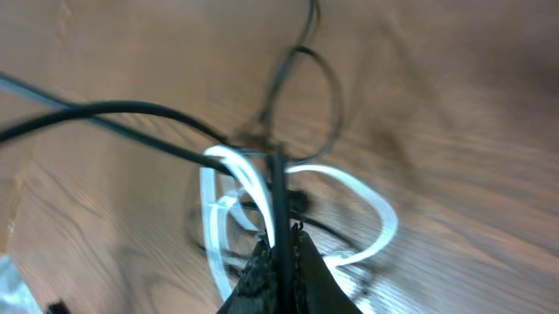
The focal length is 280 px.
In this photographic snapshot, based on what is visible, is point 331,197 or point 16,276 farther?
point 16,276

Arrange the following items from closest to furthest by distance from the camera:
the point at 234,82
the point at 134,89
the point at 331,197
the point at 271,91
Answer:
the point at 331,197 → the point at 271,91 → the point at 234,82 → the point at 134,89

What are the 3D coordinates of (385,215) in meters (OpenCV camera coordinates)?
(0.096, 0.053, 0.250)

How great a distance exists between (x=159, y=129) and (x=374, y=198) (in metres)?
0.339

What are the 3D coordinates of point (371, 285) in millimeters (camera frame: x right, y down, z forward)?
(84, 115, 249)

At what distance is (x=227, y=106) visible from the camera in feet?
1.210

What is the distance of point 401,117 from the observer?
9.92 inches

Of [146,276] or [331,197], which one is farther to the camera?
[146,276]

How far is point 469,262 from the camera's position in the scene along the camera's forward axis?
213mm

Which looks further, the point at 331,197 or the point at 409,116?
the point at 331,197

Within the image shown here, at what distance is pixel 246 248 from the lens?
32.5 cm

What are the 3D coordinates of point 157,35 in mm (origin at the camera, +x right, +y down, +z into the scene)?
(-202, -204, 478)

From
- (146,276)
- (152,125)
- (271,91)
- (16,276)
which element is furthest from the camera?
(16,276)

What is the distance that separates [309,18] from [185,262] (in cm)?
34.2

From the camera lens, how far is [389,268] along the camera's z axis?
243 mm

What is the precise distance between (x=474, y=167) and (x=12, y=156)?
0.970m

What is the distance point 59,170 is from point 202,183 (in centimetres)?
45.6

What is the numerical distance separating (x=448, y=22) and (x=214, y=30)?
291 millimetres

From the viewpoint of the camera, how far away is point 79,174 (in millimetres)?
573

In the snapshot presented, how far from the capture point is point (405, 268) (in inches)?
9.30

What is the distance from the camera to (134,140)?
477 millimetres

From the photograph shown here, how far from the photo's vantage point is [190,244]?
0.376 meters

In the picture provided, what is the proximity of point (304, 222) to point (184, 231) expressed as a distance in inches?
7.23
